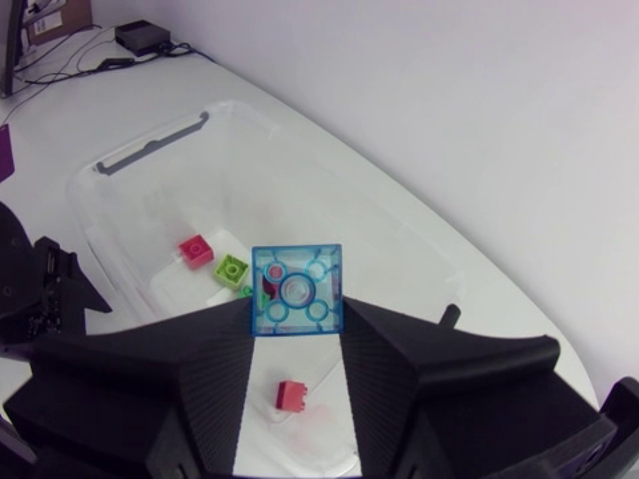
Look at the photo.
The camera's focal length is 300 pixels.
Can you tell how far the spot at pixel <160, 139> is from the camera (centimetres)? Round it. That's 24 centimetres.
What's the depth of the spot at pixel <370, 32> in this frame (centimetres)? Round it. I'd say 40 centimetres.
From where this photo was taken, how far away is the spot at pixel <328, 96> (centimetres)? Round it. Estimated at 54 centimetres.
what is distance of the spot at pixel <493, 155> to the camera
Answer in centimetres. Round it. Roughly 40 centimetres.
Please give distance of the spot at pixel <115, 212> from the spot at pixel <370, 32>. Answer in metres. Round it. About 0.45 metres.
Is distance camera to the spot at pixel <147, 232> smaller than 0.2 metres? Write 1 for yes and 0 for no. 0
